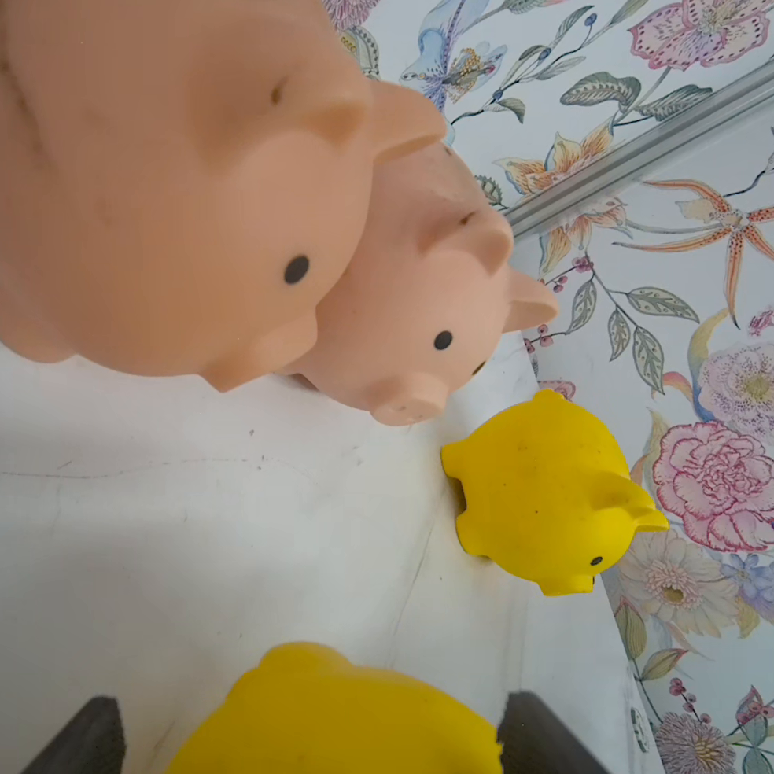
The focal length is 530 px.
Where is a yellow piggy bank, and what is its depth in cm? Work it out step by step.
Pixel: (558, 510)
Edge pixels: (466, 551), (620, 452)
Span in pixels = sqrt((620 - 466)**2 + (551 - 452)**2) = 183 px
Actual span ~ 10.8 cm
Distance = focal length * actual span / span in pixels = 530 * 10.8 / 183 = 31.3 cm
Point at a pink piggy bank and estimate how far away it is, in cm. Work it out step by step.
Pixel: (426, 297)
Edge pixels: (306, 377), (499, 214)
Span in pixels = sqrt((499 - 306)**2 + (377 - 214)**2) = 253 px
Actual span ~ 9.1 cm
Distance = focal length * actual span / span in pixels = 530 * 9.1 / 253 = 19.1 cm
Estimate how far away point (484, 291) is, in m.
0.20
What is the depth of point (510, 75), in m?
0.59
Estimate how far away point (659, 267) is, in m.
0.71
